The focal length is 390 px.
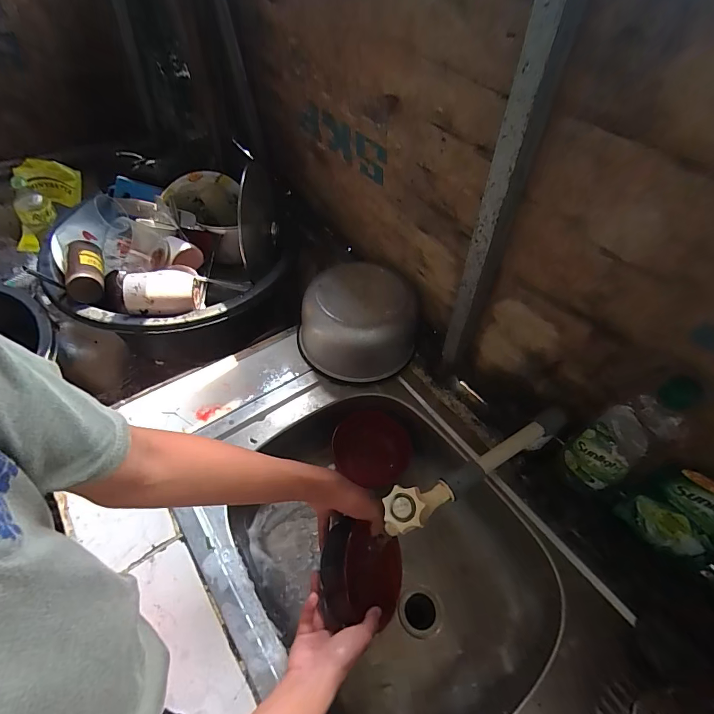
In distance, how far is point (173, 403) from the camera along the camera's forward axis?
2.207 feet

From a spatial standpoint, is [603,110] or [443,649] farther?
[443,649]

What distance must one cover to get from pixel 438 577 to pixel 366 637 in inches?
10.11

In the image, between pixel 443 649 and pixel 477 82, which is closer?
pixel 477 82

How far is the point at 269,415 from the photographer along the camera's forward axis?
0.676 meters

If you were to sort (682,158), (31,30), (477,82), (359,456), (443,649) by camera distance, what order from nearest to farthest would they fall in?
(682,158), (477,82), (443,649), (359,456), (31,30)

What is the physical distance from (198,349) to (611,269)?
0.860 metres

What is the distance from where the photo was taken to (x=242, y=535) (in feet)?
2.066

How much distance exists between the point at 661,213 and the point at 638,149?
2.45 inches

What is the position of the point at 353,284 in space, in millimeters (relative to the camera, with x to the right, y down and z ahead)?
(-7, -132, 718)

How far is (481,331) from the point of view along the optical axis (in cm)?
67.1

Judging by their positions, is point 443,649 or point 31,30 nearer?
point 443,649

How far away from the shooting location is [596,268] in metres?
0.446

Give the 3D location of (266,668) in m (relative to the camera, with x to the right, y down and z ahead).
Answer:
(-0.108, 0.368, 0.462)

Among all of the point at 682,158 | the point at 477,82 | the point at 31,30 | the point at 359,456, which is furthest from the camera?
the point at 31,30

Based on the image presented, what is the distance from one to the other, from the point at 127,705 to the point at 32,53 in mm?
1445

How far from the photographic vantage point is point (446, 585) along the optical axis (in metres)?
0.649

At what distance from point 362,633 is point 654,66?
60.5 cm

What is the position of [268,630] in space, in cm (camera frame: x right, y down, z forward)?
(-11.2, 34.4, 49.0)

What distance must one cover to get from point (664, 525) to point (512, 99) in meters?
0.594

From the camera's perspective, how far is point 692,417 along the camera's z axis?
43.2 centimetres

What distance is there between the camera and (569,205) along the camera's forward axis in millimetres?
430

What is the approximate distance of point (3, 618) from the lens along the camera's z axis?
0.175 m
